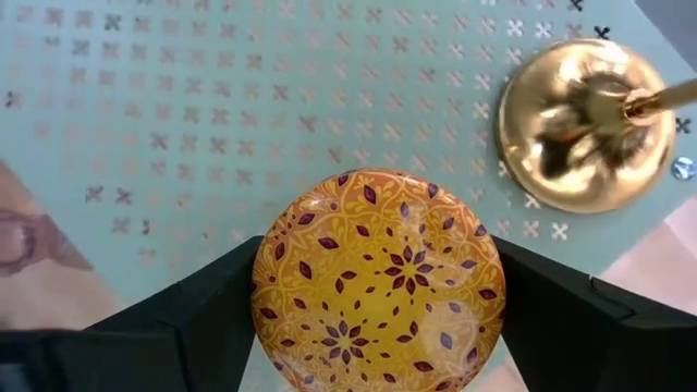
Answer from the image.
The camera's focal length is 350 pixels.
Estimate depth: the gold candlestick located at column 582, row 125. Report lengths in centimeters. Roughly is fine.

Depth: 13cm.

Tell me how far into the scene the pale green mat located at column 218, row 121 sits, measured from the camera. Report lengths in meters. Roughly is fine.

Roughly 0.14m from the viewpoint.

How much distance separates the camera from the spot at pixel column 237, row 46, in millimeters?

146mm, roughly.

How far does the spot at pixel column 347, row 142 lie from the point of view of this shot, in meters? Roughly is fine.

Around 0.14m.

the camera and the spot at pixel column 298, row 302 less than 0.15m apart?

yes

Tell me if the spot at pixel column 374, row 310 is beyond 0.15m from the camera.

no

